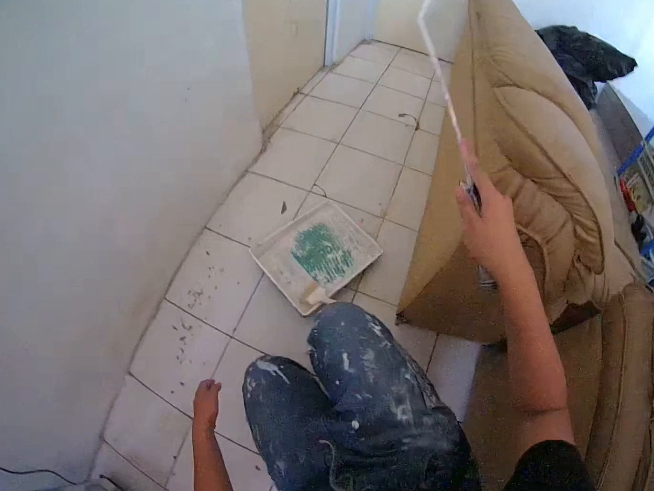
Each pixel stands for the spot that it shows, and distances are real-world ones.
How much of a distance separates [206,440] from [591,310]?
817 mm

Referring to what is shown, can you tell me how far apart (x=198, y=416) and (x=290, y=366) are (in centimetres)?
24.6

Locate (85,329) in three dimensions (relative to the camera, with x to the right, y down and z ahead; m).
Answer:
(-0.791, 0.272, 0.686)

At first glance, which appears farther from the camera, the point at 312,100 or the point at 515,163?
the point at 312,100

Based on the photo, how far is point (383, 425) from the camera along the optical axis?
422 mm

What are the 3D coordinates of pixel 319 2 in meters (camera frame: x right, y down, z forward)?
(-0.058, -1.343, 1.217)

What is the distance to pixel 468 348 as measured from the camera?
34.15 inches

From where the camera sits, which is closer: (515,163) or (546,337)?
(546,337)

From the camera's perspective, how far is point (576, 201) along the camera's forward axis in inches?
10.90

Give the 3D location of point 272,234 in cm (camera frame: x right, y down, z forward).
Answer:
(-19.1, -3.7, 102.6)

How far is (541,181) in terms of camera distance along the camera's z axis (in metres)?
0.291

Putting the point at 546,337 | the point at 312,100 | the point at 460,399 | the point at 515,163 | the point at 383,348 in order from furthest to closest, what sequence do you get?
the point at 312,100
the point at 460,399
the point at 383,348
the point at 515,163
the point at 546,337

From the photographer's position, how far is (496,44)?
416 millimetres

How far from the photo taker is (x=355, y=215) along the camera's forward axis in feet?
3.511

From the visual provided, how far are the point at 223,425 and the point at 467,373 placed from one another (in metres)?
0.812

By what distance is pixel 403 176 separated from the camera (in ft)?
3.878

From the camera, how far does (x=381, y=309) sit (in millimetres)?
918

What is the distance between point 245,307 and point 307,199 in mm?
465

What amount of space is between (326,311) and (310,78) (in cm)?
145.0

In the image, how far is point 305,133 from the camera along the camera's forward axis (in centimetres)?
130.5

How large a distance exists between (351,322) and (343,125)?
3.602 ft

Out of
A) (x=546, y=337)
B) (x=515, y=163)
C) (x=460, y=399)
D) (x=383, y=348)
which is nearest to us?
(x=546, y=337)

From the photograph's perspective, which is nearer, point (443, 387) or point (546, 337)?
point (546, 337)
